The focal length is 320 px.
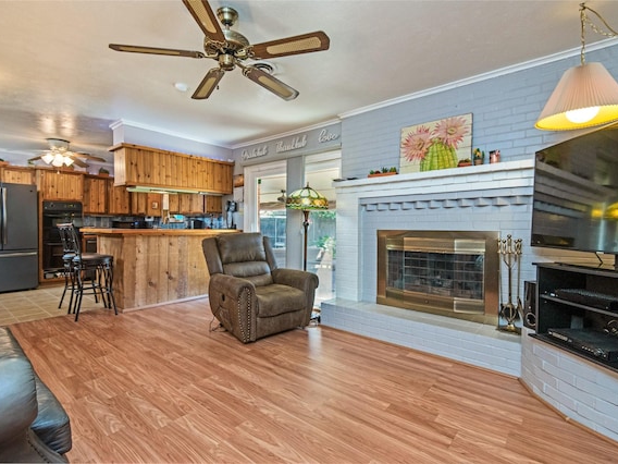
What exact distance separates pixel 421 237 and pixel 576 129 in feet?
4.97

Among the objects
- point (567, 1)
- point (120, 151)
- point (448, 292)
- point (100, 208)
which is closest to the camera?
point (567, 1)

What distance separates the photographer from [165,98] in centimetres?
356

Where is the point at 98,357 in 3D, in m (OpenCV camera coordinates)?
(-1.77, 1.06, 2.67)

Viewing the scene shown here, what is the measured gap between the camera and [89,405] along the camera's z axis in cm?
197

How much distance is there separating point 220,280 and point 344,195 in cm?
173

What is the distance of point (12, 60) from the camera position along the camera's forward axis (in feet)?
8.81

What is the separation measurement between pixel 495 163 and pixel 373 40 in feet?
4.72

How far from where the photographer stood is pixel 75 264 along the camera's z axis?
3856 mm

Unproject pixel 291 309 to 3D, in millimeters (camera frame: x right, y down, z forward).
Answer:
(-186, 793, 3289)

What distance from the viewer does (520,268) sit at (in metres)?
2.86

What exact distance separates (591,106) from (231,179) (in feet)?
15.6

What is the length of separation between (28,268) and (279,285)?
483 centimetres

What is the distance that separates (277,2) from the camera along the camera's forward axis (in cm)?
204

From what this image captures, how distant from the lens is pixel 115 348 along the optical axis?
289 cm

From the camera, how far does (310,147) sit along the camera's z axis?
4.53m

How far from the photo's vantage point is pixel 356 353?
2.89 m

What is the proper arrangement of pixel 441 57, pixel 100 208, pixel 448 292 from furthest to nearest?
pixel 100 208 > pixel 448 292 > pixel 441 57

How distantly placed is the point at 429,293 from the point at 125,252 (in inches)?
145

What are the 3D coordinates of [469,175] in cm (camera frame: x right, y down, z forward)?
(145, -51, 297)

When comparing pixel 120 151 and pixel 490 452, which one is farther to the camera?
pixel 120 151

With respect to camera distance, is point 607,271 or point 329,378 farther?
point 329,378

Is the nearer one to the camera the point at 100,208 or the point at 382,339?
the point at 382,339
